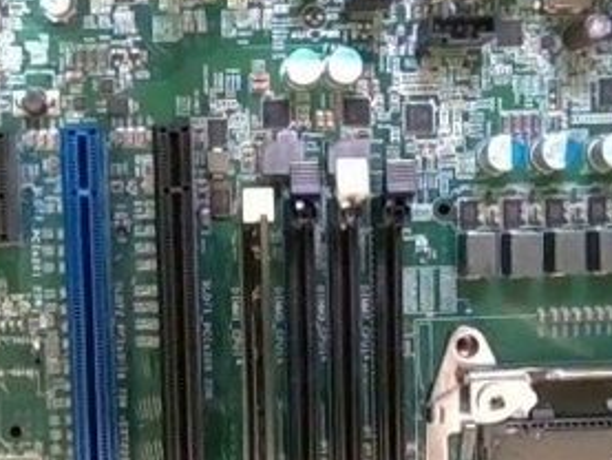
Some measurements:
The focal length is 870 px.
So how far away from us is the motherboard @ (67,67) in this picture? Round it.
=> approx. 20 cm
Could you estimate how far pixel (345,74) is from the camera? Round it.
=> approx. 20 cm
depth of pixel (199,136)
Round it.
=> approx. 21 cm
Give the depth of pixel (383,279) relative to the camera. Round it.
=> approx. 21 cm
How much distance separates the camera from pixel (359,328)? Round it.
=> approx. 21 cm
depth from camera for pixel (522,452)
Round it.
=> approx. 21 cm
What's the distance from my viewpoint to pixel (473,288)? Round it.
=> approx. 21 cm
